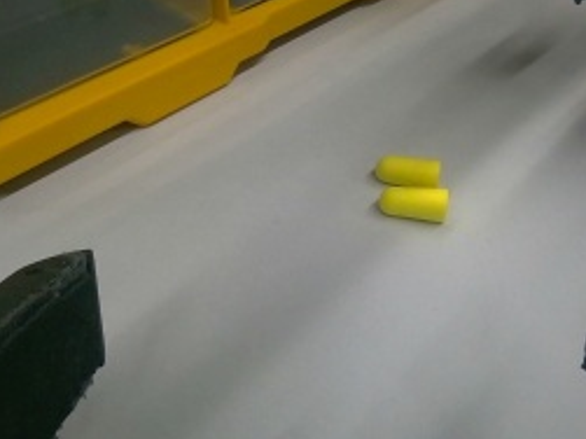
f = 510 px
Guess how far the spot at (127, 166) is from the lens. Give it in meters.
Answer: approx. 0.215 m
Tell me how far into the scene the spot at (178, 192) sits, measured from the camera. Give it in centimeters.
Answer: approx. 20.5 cm
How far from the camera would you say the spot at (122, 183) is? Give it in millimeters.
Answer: approx. 209 mm
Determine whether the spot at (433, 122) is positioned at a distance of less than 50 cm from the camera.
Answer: yes
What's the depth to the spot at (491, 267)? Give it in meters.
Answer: approx. 0.179 m
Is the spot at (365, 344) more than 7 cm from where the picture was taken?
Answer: yes
